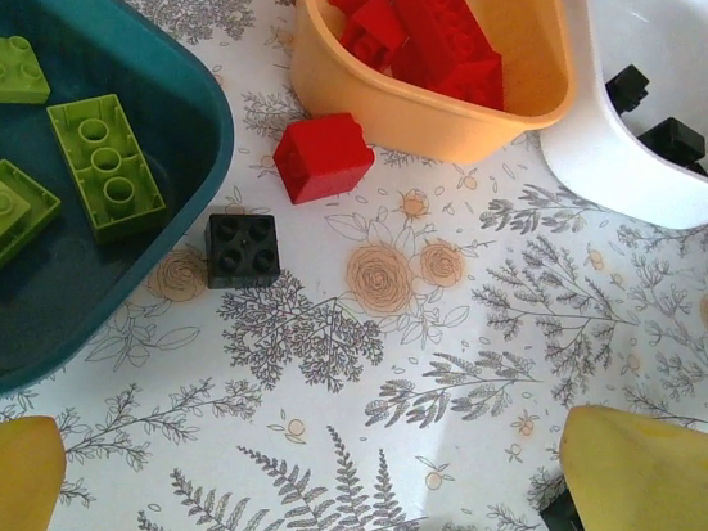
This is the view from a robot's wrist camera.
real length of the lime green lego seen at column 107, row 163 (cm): 7
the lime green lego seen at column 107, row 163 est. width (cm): 3
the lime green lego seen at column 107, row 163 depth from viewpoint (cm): 23
